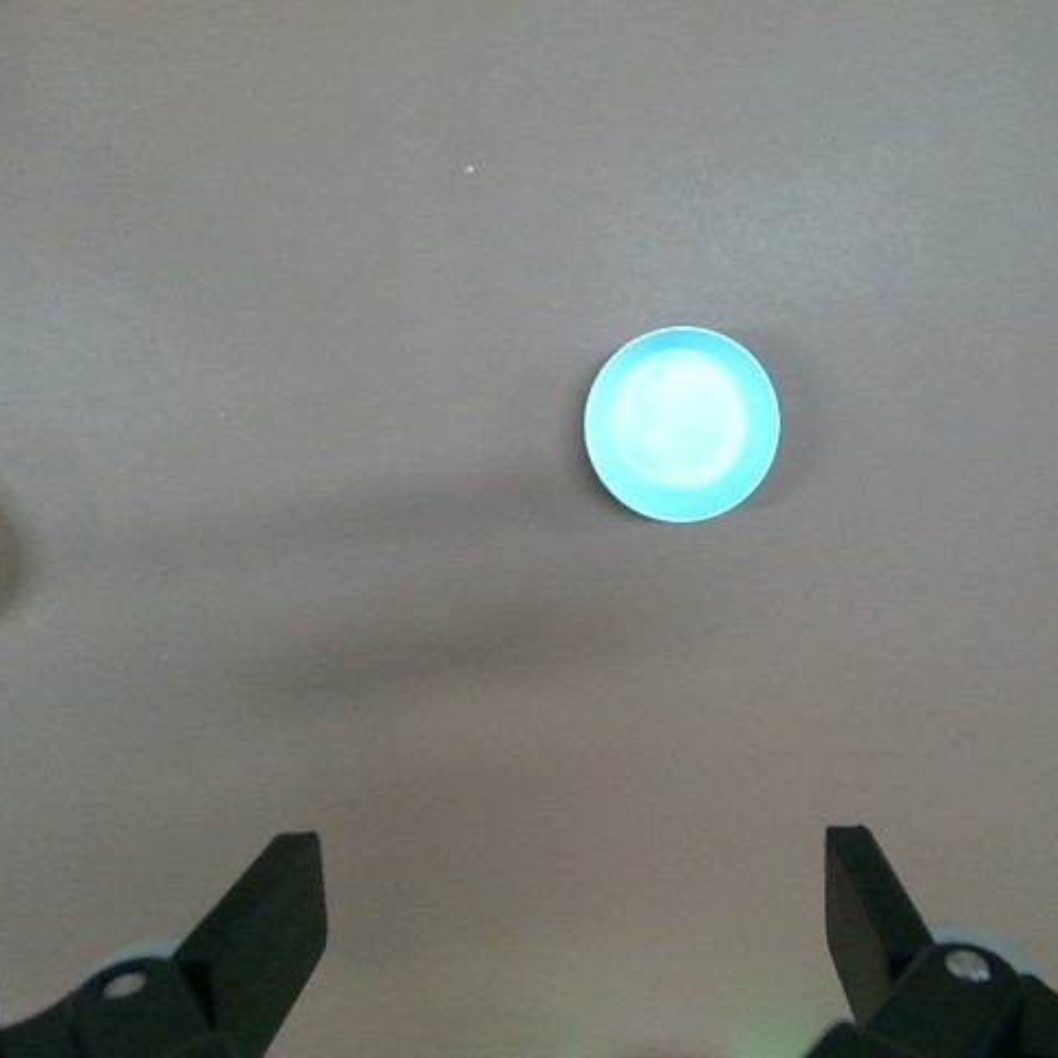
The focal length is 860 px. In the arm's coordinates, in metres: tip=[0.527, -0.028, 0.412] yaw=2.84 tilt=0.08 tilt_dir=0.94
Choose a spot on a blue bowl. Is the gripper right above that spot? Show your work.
Blue bowl: at (682, 406)
Where the gripper would land: (625, 504)
Error right in the picture ≈ 0.037 m
Error up in the picture ≈ 0.062 m
Picture right, in the arm's axes = (cos(yaw), sin(yaw)) = (cos(2.84), sin(2.84)) = (-0.955, 0.297)
Picture up, in the arm's axes = (-sin(yaw), cos(yaw)) = (-0.297, -0.955)
Move = error right · picture right + error up · picture up = 0.037 · (-0.955, 0.297) + 0.062 · (-0.297, -0.955) = (-0.054, -0.048) m
New position = tip + move = (0.527, -0.028) + (-0.054, -0.048) = (0.473, -0.076) m
Distance to move = √((-0.054)² + (-0.048)²) = 0.072 m
Lined up (within 0.02 m)? 0.072 ≥ 0.02, so no
